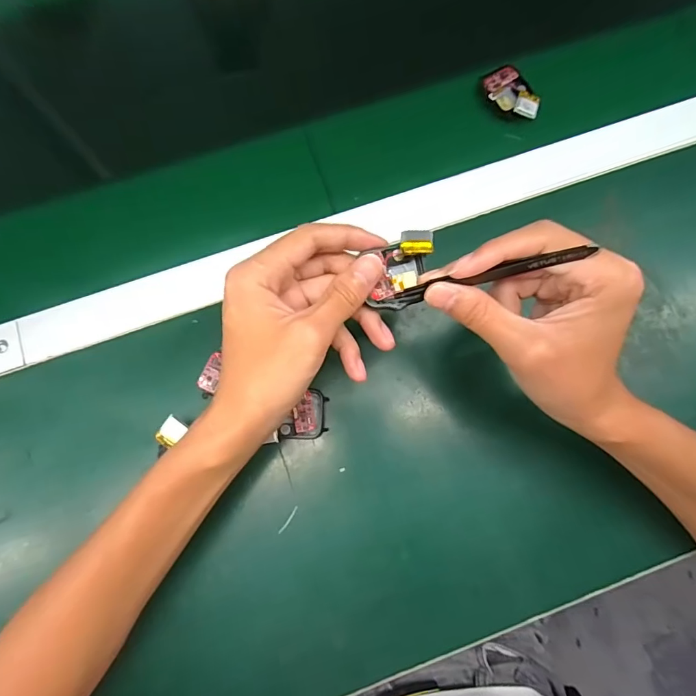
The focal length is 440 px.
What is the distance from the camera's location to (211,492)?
0.837ft

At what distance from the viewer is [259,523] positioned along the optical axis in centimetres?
32.2

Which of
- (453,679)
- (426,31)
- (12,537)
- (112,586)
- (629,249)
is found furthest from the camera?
(426,31)

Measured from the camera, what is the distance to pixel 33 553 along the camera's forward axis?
317mm

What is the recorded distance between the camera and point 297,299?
275mm

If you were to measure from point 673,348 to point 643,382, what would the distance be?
0.039 metres

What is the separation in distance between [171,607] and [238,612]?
0.048 metres

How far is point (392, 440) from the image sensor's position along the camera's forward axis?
348 millimetres

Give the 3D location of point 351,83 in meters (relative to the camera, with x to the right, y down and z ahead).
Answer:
(0.012, -0.857, 1.427)

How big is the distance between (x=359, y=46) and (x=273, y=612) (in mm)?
1537

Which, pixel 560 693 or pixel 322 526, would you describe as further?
pixel 560 693

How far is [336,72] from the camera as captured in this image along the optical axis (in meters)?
1.404

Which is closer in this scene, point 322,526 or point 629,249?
point 322,526

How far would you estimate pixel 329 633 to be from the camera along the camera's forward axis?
30.6 cm

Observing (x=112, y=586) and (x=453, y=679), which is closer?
(x=112, y=586)

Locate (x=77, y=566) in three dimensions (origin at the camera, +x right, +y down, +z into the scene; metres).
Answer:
(-0.148, 0.120, 0.241)

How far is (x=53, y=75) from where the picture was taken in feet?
2.098

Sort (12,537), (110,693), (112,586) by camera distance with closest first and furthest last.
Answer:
(112,586) → (110,693) → (12,537)

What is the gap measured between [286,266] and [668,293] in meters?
0.320

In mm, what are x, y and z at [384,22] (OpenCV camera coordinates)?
(111, -987, 1332)

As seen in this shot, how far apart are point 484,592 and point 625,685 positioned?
93.8 centimetres

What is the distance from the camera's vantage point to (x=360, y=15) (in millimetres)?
1308

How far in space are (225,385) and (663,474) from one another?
26.9 cm
